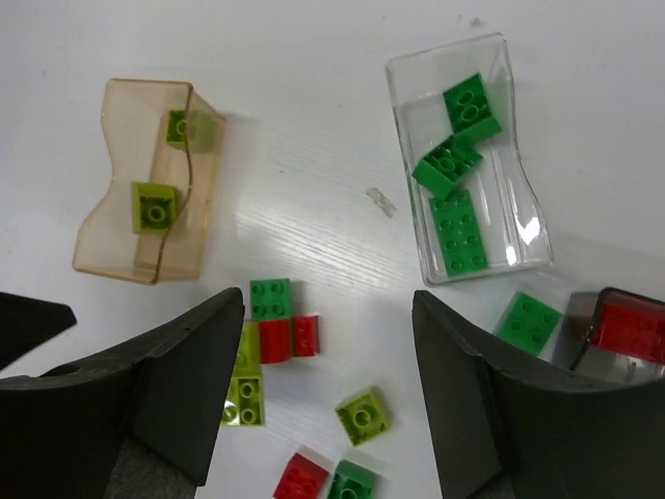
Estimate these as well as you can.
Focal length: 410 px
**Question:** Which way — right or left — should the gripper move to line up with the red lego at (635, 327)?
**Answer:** Right.

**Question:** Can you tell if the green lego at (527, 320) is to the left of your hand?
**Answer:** Nope.

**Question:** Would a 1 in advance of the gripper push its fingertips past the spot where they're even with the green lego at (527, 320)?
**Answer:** Nope.

